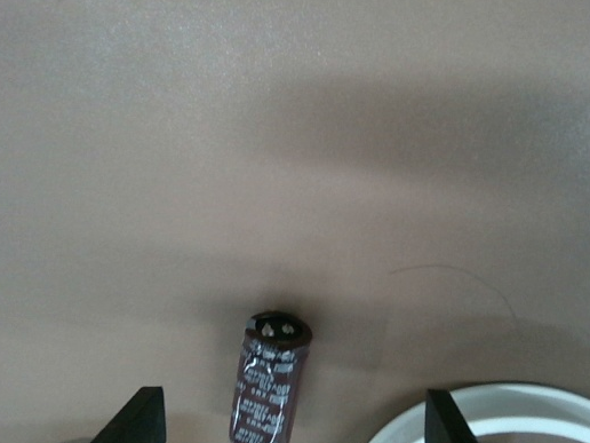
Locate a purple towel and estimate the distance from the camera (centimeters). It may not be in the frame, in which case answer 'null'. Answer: null
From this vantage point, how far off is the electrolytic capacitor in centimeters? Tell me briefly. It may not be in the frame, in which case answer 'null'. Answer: Around 18.6 cm.
